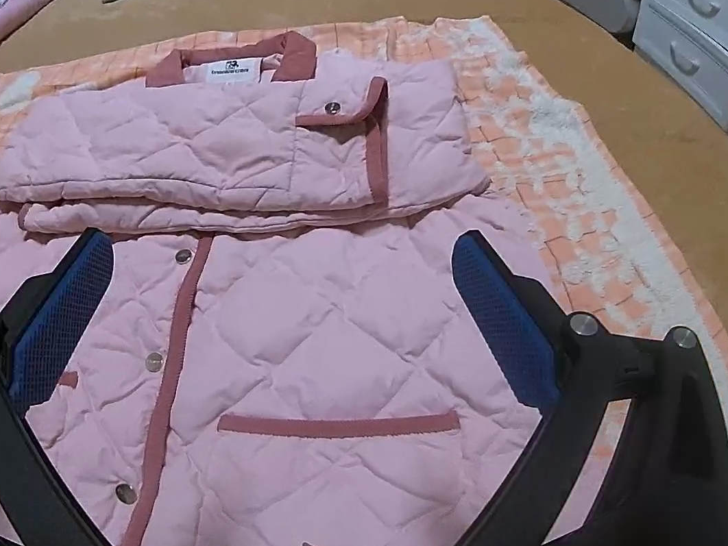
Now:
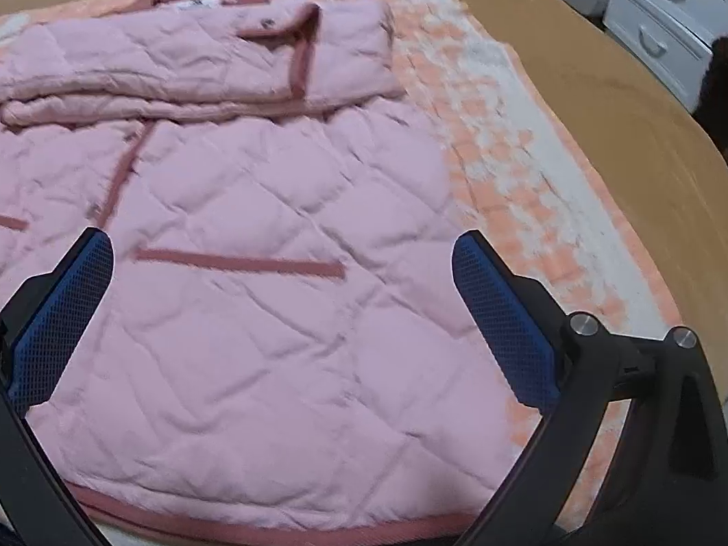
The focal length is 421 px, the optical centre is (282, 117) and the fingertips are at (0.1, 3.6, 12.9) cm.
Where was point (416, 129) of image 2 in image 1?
[511, 233]
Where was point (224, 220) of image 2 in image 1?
[319, 374]
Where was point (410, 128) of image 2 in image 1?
[506, 232]
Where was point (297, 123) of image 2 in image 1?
[380, 233]
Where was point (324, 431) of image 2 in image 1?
out of view
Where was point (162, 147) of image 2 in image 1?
[226, 274]
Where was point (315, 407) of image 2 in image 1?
out of view
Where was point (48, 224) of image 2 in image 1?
[104, 381]
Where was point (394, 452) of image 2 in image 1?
out of view
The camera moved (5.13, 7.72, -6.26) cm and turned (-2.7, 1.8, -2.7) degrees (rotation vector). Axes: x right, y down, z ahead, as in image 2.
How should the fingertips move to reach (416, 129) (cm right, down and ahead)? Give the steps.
Same point in image 1: (511, 233)
Lens distortion: too large to triangulate
Depth by eye ~ 36.1 cm
Right of the camera ~ 11.9 cm
Down from the camera ~ 1.1 cm
Offset = (right, down, depth) - fingertips = (11.9, 1.1, 36.1) - (0.1, 3.6, 12.9) = (11.8, -2.5, 23.2) cm
Between the fingers? no
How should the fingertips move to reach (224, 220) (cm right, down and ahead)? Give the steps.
Same point in image 1: (319, 374)
Lens distortion: too large to triangulate
Depth by eye ~ 29.9 cm
Right of the camera ~ -4.2 cm
Down from the camera ~ 7.6 cm
Offset = (right, down, depth) - fingertips = (-4.2, 7.6, 29.9) - (0.1, 3.6, 12.9) = (-4.3, 4.0, 17.0) cm
Between the fingers? no
